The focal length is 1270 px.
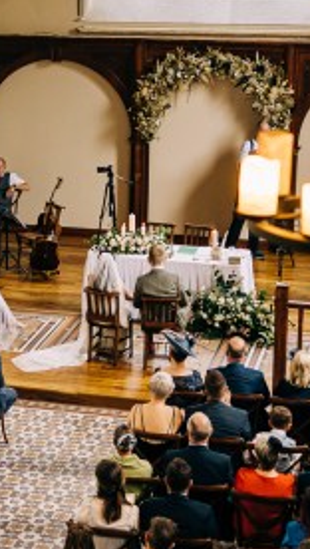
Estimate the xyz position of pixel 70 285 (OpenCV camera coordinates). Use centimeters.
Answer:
(-99, 13, 1485)

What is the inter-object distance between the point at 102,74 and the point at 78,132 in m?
0.84

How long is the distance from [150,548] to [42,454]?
3866 millimetres

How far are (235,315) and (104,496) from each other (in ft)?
17.3

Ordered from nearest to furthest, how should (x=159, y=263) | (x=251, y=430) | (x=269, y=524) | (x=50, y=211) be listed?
(x=269, y=524) → (x=251, y=430) → (x=159, y=263) → (x=50, y=211)

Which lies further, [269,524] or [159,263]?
[159,263]

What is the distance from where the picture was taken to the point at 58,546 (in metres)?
8.60

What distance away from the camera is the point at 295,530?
6848 millimetres

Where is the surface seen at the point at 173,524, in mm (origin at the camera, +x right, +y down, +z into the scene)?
(93, 1243, 6421)

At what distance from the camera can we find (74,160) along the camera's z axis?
1686 centimetres

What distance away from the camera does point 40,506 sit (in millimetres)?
9180

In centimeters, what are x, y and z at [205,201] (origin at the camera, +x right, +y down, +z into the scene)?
(67, -96, 1674)

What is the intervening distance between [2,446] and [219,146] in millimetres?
7274

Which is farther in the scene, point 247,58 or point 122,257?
point 247,58

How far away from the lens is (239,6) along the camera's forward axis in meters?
16.2

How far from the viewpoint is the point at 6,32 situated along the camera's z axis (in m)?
16.6

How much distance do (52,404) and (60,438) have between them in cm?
85

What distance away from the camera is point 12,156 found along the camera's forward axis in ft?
55.9

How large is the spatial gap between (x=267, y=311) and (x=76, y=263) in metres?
4.16

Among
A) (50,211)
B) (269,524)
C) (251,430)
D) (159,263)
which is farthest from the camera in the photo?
(50,211)

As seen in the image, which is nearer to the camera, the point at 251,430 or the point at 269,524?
the point at 269,524

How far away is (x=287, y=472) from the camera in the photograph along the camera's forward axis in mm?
8108

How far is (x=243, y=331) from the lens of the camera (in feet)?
39.9
